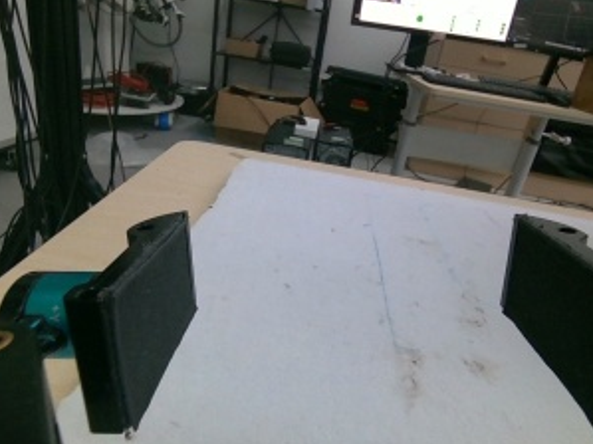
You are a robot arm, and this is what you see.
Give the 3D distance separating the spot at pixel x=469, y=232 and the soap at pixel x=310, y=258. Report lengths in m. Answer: not found
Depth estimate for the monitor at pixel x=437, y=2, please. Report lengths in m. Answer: 1.63
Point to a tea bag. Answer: can't see any tea bag
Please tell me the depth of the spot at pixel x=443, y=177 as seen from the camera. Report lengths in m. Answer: 2.61
